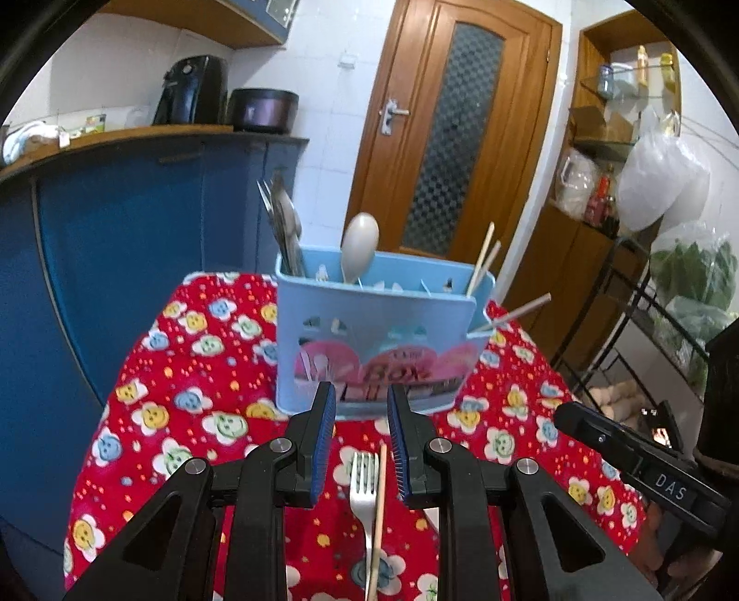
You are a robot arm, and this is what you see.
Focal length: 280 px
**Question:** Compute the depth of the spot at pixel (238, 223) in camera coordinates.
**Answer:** As far as I can tell, the spot at pixel (238, 223) is 34.5 inches from the camera.

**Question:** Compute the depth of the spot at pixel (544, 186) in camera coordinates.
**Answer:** As far as I can tell, the spot at pixel (544, 186) is 43.4 inches from the camera.

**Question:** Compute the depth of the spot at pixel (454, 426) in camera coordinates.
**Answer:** As far as I can tell, the spot at pixel (454, 426) is 10.0 inches from the camera.

